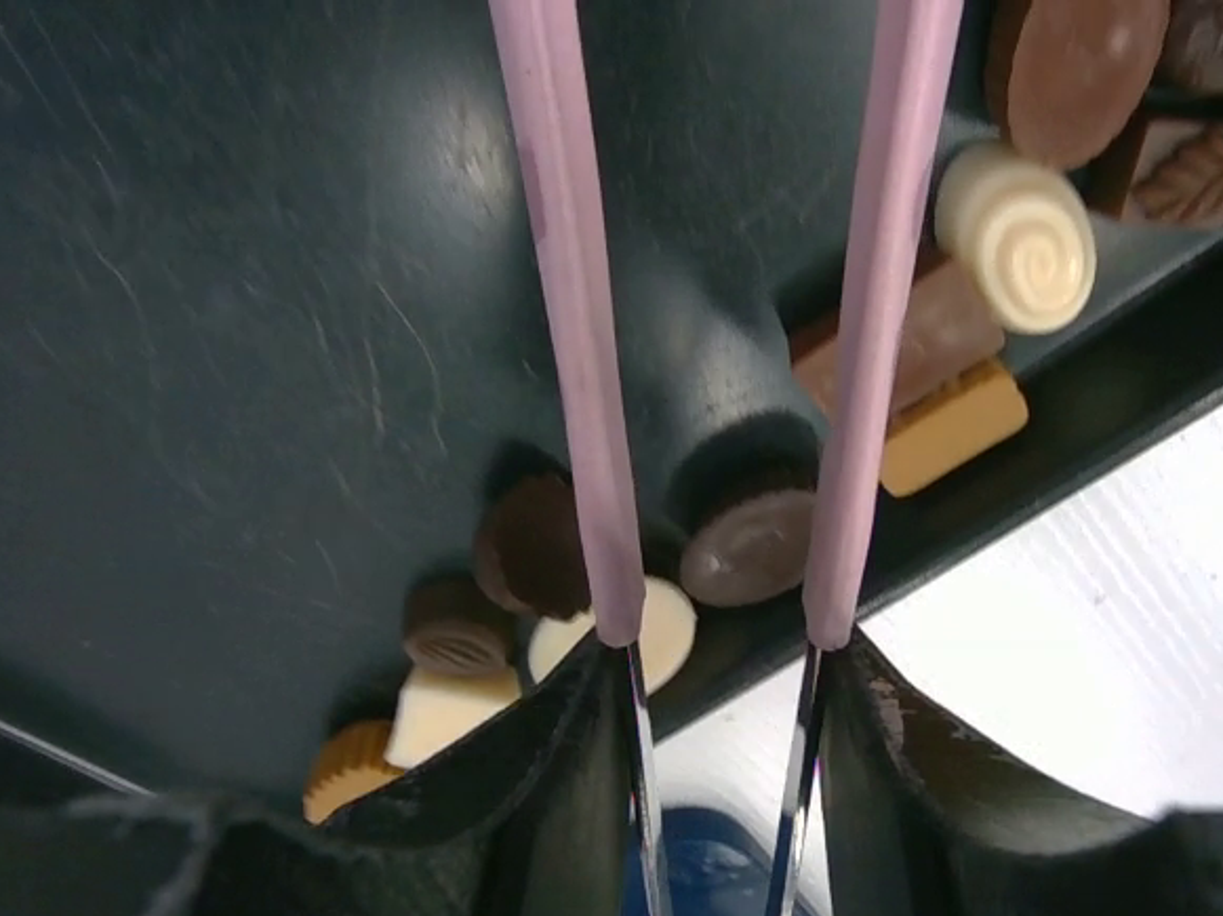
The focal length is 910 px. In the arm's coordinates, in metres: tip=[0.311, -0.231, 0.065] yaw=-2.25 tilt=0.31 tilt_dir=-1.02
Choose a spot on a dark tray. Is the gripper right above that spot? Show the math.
Dark tray: at (194, 388)
Going straight down, the gripper lands at: (700, 452)
Gap right in the picture: about -0.096 m
Gap up in the picture: about 0.022 m
Picture right, in the arm's axes = (cos(yaw), sin(yaw)) = (cos(-2.25), sin(-2.25)) = (-0.628, -0.778)
Picture up, in the arm's axes = (-sin(yaw), cos(yaw)) = (0.778, -0.628)
Move = gap right * picture right + gap up * picture up = -0.096 * (-0.628, -0.778) + 0.022 * (0.778, -0.628) = (0.077, 0.061) m
Target = tip + move = (0.311, -0.231) + (0.077, 0.061) = (0.388, -0.170) m
Distance to move = sqrt(0.077^2 + 0.061^2) = 0.098 m
Lined up (within 0.02 m)? 0.098 >= 0.02, so no
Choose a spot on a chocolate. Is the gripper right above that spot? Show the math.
Chocolate: at (1074, 47)
Going straight down, the gripper lands at: (700, 452)
Gap right in the picture: about 0.058 m
Gap up in the picture: about 0.081 m
Picture right, in the arm's axes = (cos(yaw), sin(yaw)) = (cos(-2.25), sin(-2.25)) = (-0.628, -0.778)
Picture up, in the arm's axes = (-sin(yaw), cos(yaw)) = (0.778, -0.628)
Move = gap right * picture right + gap up * picture up = 0.058 * (-0.628, -0.778) + 0.081 * (0.778, -0.628) = (0.027, -0.096) m
Target = tip + move = (0.311, -0.231) + (0.027, -0.096) = (0.338, -0.327) m
Distance to move = sqrt(0.027^2 + (-0.096)^2) = 0.100 m
Lined up (within 0.02 m)? 0.100 >= 0.02, so no
